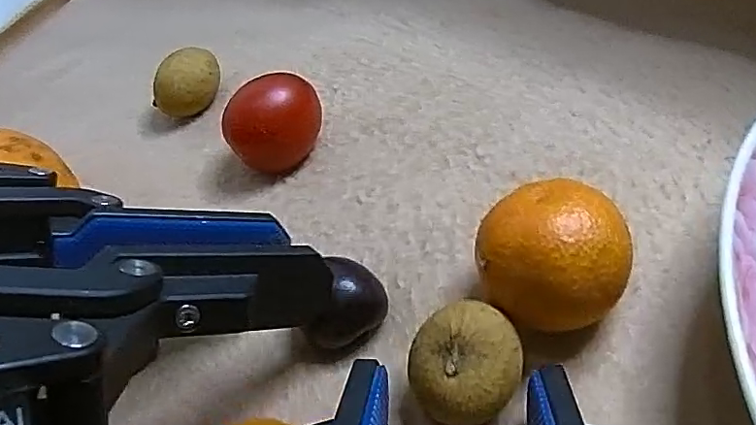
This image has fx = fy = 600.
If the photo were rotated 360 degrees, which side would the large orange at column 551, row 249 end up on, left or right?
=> right
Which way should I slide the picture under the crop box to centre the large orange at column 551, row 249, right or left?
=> left
